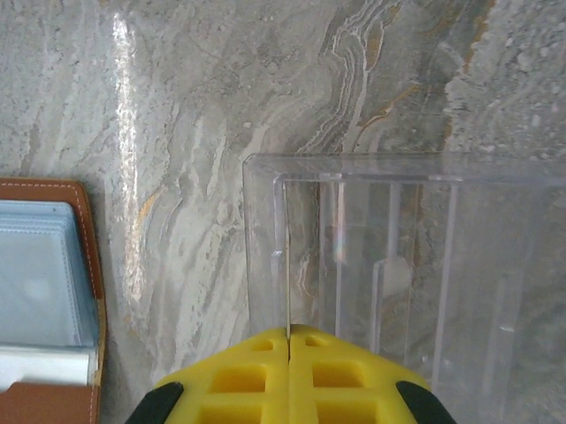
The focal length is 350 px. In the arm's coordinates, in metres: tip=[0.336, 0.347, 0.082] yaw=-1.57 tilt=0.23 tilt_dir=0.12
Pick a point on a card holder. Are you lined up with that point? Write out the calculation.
Card holder: pixel (30, 402)
Where the gripper would land: (290, 263)
Offset right in the picture ~ -0.124 m
Offset up in the picture ~ -0.065 m
Picture right, in the arm's axes = (cos(yaw), sin(yaw)) = (cos(-1.57), sin(-1.57)) = (0.001, -1.000)
Picture up, in the arm's axes = (-sin(yaw), cos(yaw)) = (1.000, 0.001)
Move = offset right * picture right + offset up * picture up = -0.124 * (0.001, -1.000) + (-0.065) * (1.000, 0.001) = (-0.065, 0.124) m
Target = tip + move = (0.336, 0.347) + (-0.065, 0.124) = (0.271, 0.471) m
Distance to move = sqrt((-0.065)**2 + 0.124**2) = 0.140 m
Lined up (within 0.02 m)? 0.140 >= 0.02, so no
